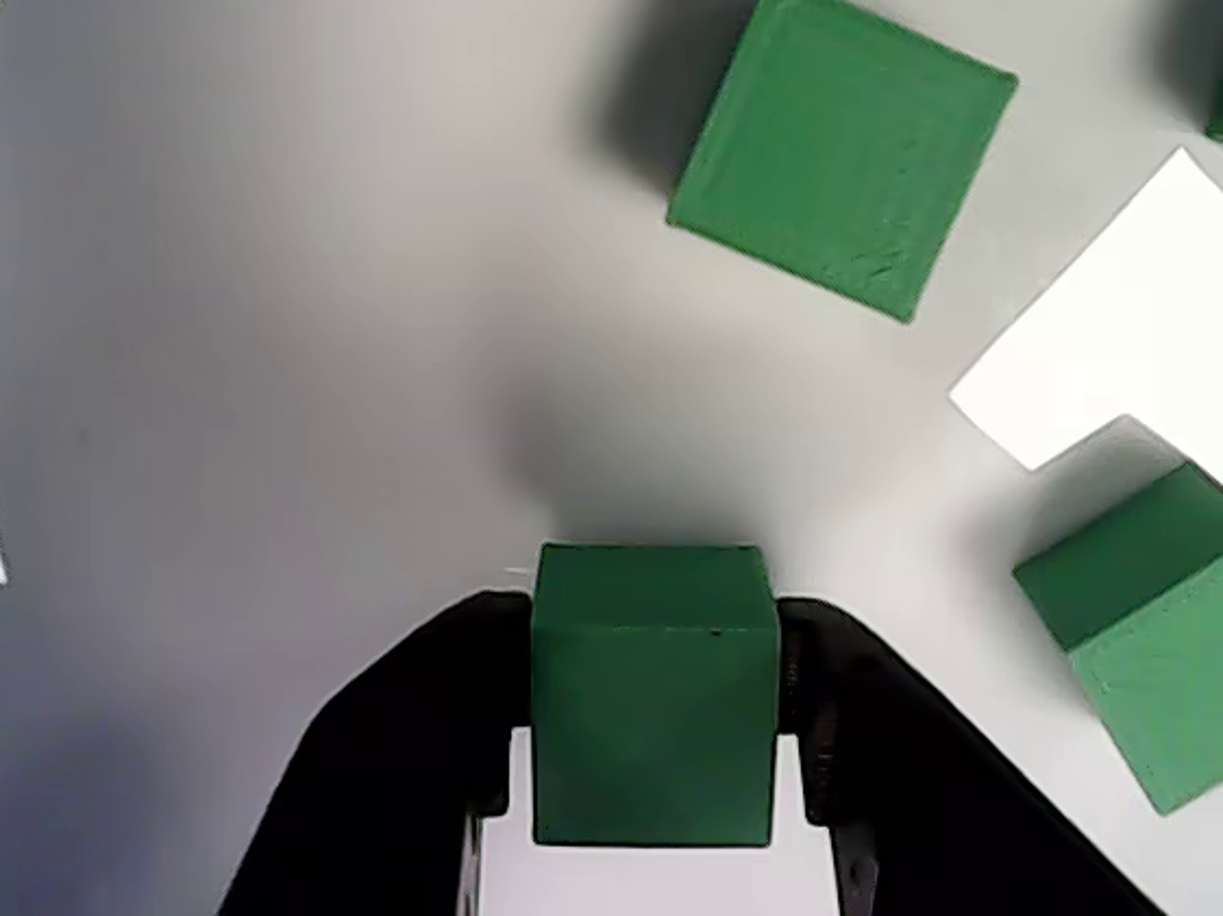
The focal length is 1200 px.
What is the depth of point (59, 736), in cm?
11.9
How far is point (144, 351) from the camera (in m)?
0.111
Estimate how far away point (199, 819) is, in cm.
12.1
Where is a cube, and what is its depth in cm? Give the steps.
Position in the image: (653, 638)
Edge pixels: (532, 695), (777, 695)
Span in the image = 777 - 532 = 245 px
True span ≈ 2.1 cm
Depth = focal length * true span / span in the image = 1200 * 2.1 / 245 = 10.3 cm
